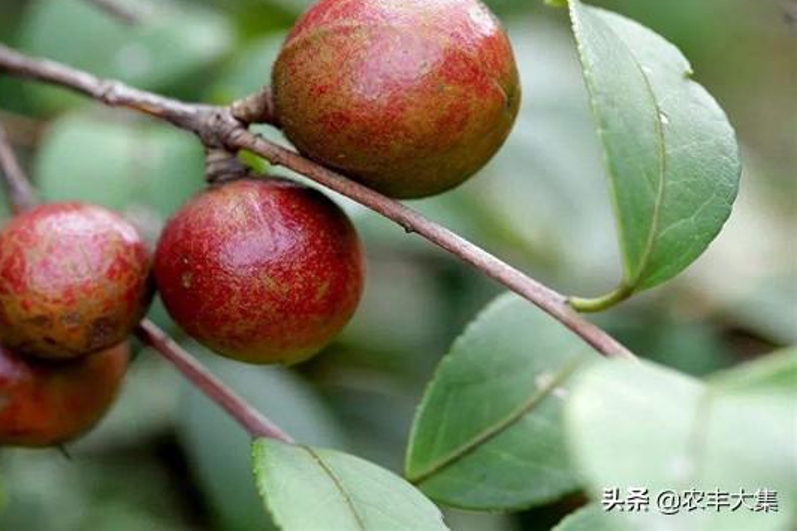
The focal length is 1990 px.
Input: Along the viewing direction, how far away is the green leaf at (x=655, y=144), in cm?
Output: Around 27.5 centimetres.
Input: Guess how far the ripe red fruit at (x=398, y=83) is from the lens. Answer in cm.
Output: Around 27.8 centimetres.
Input: what is distance between the brown branch at (x=244, y=139) and the fruit cluster at (x=238, y=235)
Answer in cm.
Output: Around 1.7 centimetres.
Input: Find the depth of the fruit cluster at (x=238, y=235). Answer in cm.
Output: Around 28.9 centimetres.
Input: Say the depth of the spot at (x=376, y=11). Answer in cm.
Output: Around 28.2 centimetres.
Input: Camera-to-brown branch at (x=244, y=139) range, in cm?
Output: Around 29.8 centimetres.
